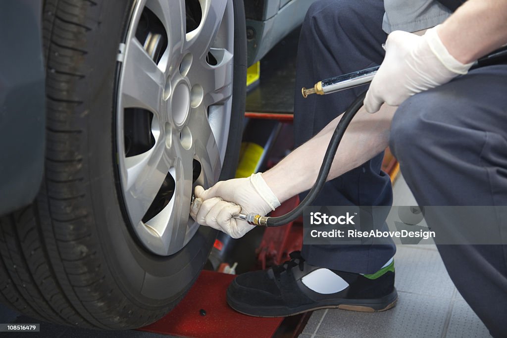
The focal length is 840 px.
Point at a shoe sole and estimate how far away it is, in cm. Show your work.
Location: (344, 305)
Edges: (233, 309), (397, 299)
Size in the image = sqrt((397 - 233)**2 + (309 - 299)**2) = 164 px
True size ~ 28.7 cm
Depth = focal length * true size / size in the image = 840 * 28.7 / 164 = 147.0 cm
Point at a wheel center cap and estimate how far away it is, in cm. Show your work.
Location: (180, 103)
Edges: (178, 126), (182, 81)
Size in the image = sqrt((182 - 178)**2 + (126 - 81)**2) = 45 px
True size ~ 7.0 cm
Depth = focal length * true size / size in the image = 840 * 7.0 / 45 = 130.7 cm
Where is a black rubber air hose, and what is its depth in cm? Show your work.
Location: (324, 166)
Edges: (279, 225), (366, 90)
Size in the image = sqrt((366 - 279)**2 + (225 - 90)**2) = 161 px
True size ~ 23.6 cm
Depth = focal length * true size / size in the image = 840 * 23.6 / 161 = 123.1 cm
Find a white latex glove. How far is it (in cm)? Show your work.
Location: (411, 68)
Edges: (364, 99), (445, 48)
Size in the image = sqrt((445 - 364)**2 + (99 - 48)**2) = 96 px
True size ~ 13.3 cm
Depth = focal length * true size / size in the image = 840 * 13.3 / 96 = 116.4 cm
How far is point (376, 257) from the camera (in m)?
1.48
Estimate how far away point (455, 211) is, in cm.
115.1
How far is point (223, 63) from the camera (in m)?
1.40
